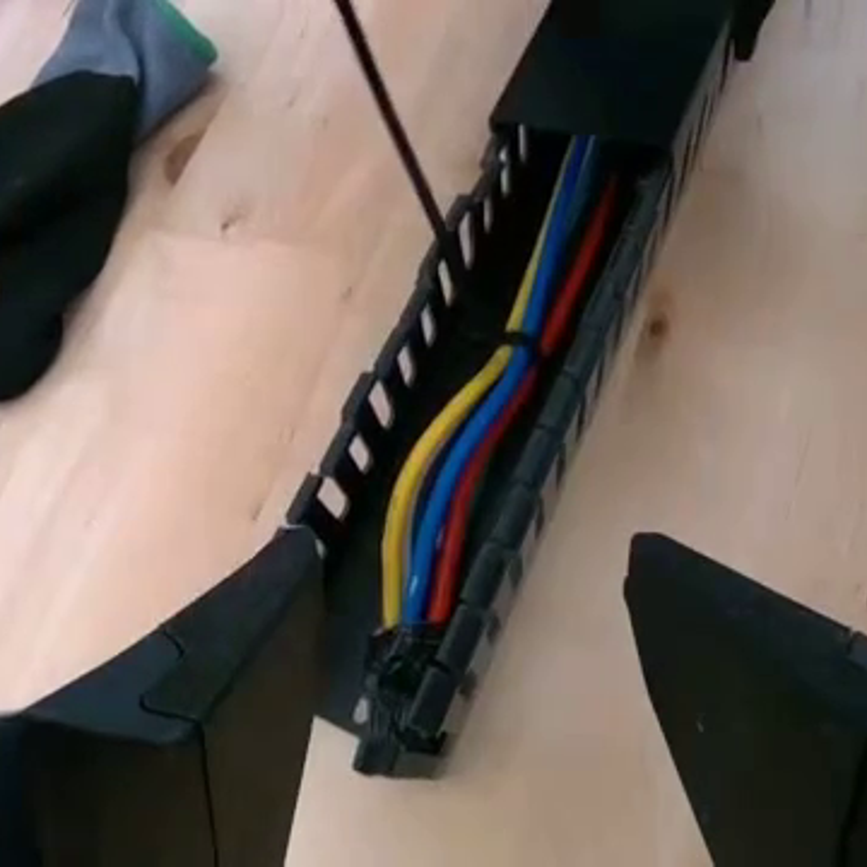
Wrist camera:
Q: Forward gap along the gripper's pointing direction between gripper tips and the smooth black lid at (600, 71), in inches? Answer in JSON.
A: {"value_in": 5.2}
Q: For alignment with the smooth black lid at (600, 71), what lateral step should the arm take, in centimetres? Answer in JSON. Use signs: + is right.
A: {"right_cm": 3.9}
